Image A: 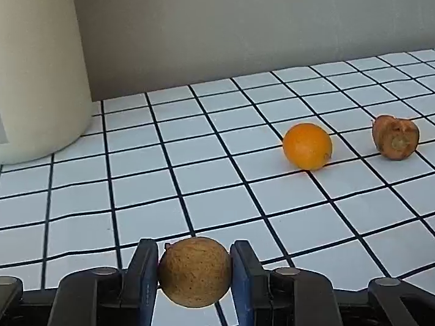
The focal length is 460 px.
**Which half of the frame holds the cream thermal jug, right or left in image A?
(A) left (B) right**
A

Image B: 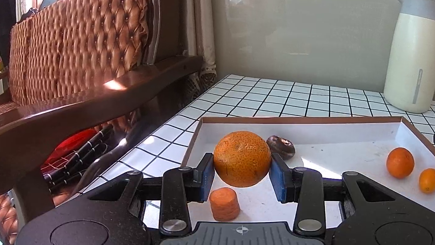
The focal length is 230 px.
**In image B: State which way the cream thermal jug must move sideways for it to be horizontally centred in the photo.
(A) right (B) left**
B

